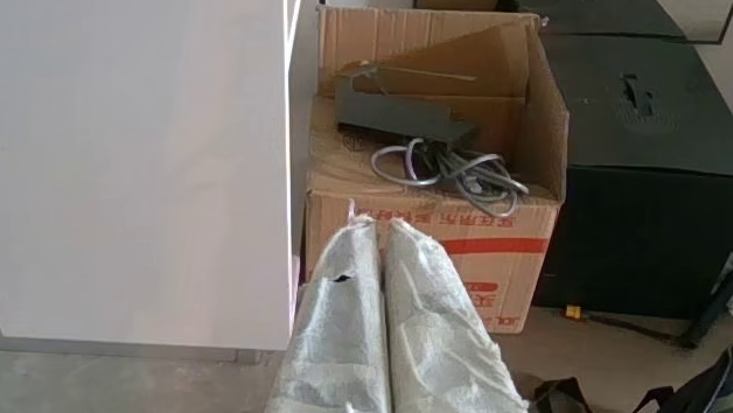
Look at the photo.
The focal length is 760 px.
### So how far away from us is the point at column 488, row 35 in this picture?
100.4 centimetres, roughly.

### Of the point at column 232, row 39 and the point at column 484, row 247, which lies nearer to the camera?
The point at column 232, row 39.

### For this image, determine the depth of the point at column 625, row 105.
The camera is 101.9 centimetres from the point at column 625, row 105.

### dist the point at column 488, row 35 to the point at column 625, row 105?
Approximately 20.3 centimetres.

### How far does the camera sit from the point at column 353, row 72?
Maybe 101.6 centimetres.

